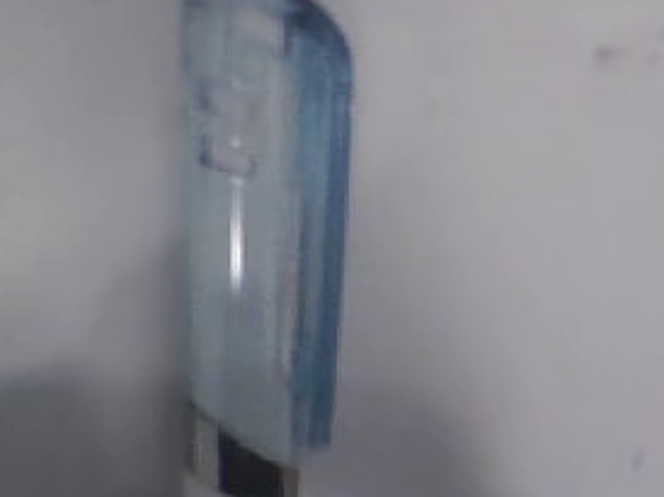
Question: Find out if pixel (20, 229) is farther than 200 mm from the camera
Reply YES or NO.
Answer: NO

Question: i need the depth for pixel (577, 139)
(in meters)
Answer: 0.116

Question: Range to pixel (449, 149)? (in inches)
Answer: 4.5

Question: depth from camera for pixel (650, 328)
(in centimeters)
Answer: 12.2

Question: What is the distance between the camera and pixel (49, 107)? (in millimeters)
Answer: 110

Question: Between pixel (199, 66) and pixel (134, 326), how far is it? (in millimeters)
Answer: 26

